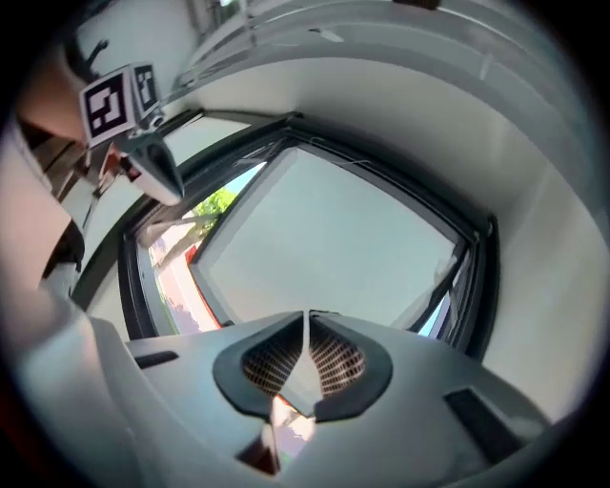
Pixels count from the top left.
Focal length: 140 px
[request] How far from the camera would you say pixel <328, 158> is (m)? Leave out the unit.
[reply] 0.534
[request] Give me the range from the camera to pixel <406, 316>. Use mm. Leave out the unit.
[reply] 342
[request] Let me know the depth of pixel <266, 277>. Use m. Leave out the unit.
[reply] 0.495
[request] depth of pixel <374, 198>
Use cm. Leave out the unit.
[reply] 47.0
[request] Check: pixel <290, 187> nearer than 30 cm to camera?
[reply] No
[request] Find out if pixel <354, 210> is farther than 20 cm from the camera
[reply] Yes
